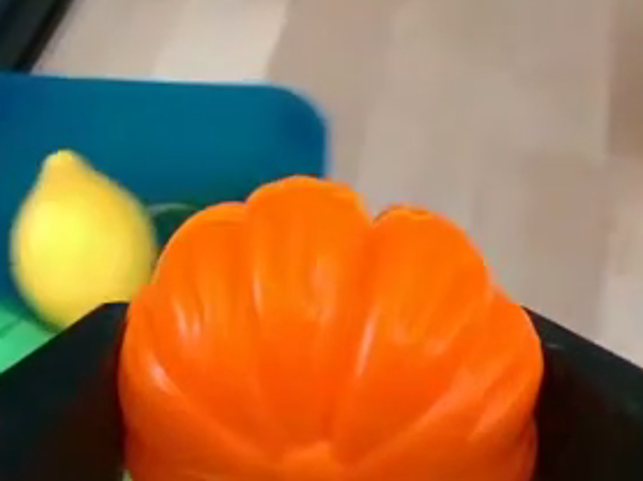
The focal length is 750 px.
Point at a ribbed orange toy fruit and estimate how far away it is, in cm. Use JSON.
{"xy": [329, 391], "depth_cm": 7.4}
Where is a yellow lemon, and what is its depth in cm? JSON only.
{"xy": [77, 237], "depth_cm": 22.0}
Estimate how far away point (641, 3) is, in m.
0.336
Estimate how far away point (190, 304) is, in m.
0.080
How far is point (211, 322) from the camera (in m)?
0.078
